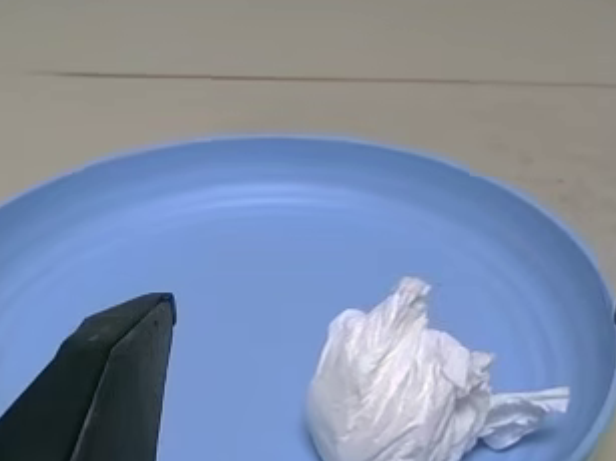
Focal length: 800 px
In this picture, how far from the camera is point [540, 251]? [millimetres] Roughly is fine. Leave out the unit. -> 236
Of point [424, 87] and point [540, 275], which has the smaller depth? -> point [540, 275]
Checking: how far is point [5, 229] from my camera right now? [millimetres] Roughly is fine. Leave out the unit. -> 254
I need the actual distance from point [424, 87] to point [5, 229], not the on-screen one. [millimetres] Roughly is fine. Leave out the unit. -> 269
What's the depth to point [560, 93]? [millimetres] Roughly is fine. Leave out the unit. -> 442
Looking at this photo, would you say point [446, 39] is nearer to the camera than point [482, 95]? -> No
